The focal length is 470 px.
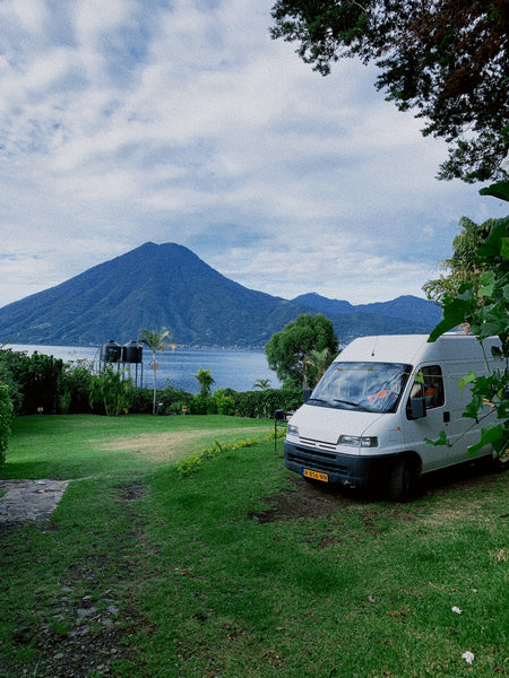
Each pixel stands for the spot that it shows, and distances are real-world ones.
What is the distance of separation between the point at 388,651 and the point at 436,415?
15.2ft

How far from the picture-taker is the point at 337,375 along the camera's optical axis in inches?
320

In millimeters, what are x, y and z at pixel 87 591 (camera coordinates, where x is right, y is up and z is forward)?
(-1635, -2478, 4594)

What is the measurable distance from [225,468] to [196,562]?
3.84 metres

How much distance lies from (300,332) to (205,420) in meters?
37.0

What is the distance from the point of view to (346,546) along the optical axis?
544cm

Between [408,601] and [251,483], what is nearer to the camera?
[408,601]

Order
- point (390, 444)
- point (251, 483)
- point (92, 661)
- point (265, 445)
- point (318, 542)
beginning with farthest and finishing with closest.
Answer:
point (265, 445)
point (251, 483)
point (390, 444)
point (318, 542)
point (92, 661)

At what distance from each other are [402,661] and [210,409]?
78.2ft

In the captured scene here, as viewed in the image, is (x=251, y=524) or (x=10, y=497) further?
(x=10, y=497)

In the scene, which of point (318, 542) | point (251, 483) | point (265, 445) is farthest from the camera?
point (265, 445)

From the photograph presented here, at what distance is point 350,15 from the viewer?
7.25 meters

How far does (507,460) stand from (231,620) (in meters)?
3.73

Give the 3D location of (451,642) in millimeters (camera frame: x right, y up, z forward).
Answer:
(1421, -2187, 3375)

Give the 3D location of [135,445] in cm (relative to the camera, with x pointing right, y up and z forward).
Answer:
(-357, -320, 1402)

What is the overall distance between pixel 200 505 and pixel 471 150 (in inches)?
292

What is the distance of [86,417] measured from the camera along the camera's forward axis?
71.5 feet

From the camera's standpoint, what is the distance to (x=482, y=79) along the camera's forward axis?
7.12m

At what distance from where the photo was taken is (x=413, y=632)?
3561 millimetres

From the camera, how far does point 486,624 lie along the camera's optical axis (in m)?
3.48

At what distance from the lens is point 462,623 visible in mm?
3561

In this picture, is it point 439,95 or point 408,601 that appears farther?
point 439,95

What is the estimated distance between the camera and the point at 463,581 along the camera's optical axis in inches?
168
